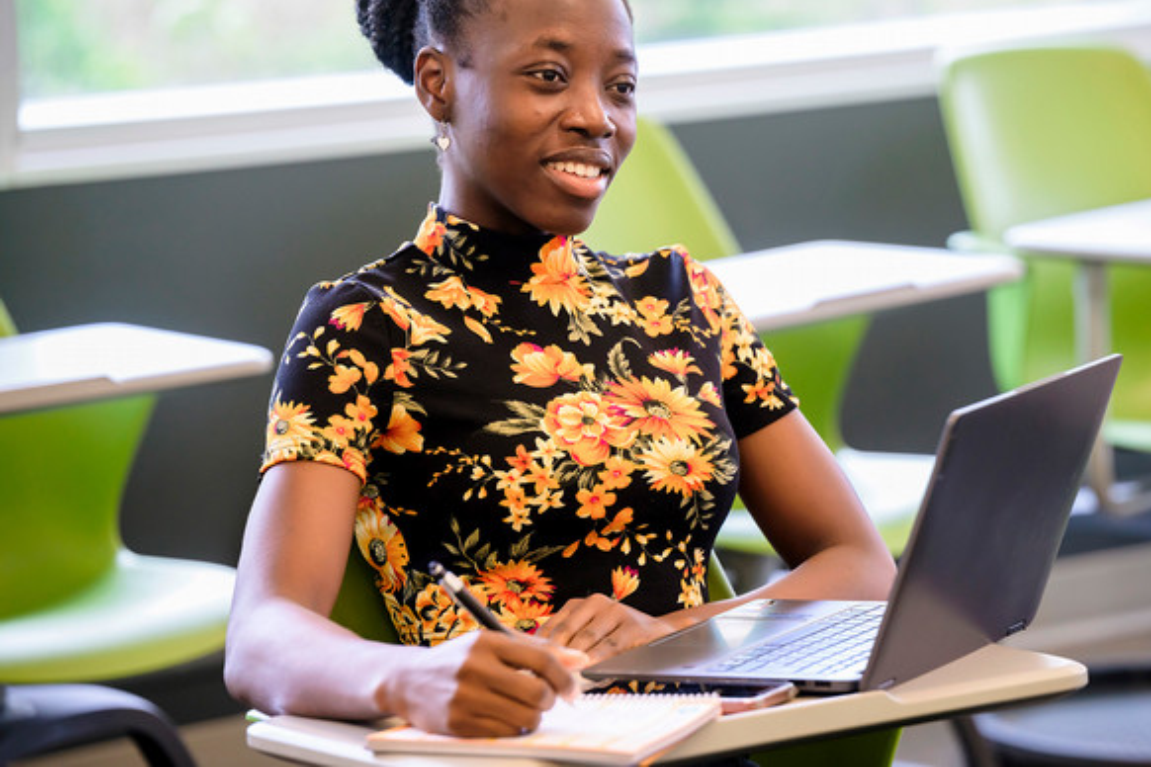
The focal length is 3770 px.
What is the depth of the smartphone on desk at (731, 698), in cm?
263.8
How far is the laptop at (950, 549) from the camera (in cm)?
272.6
